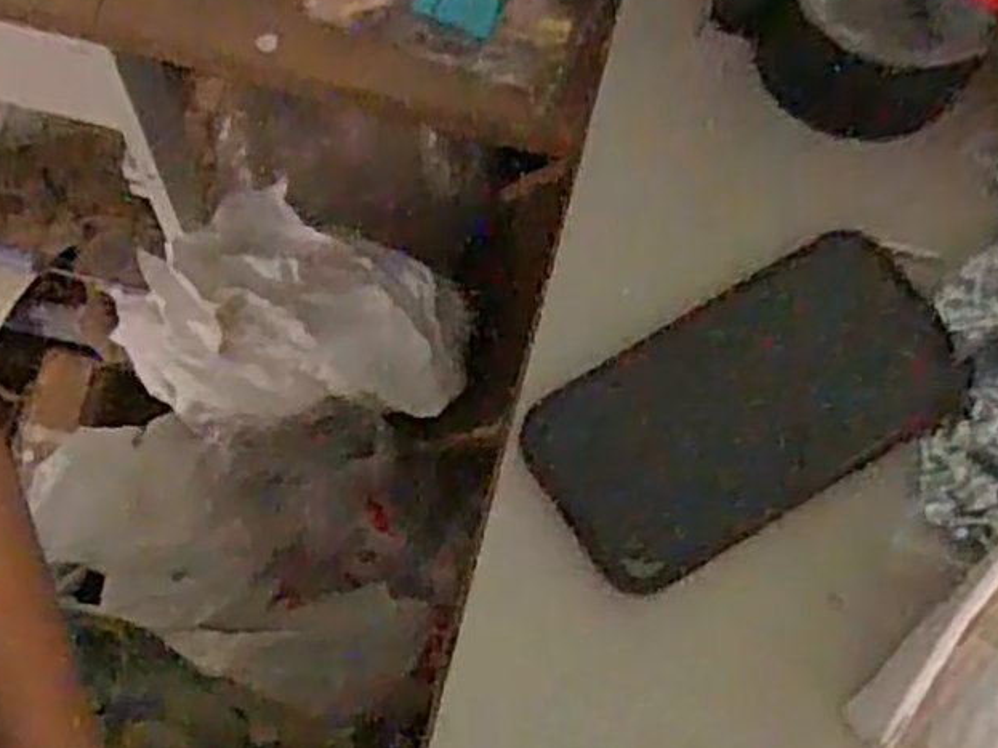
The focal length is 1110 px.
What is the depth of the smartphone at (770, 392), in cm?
41.4
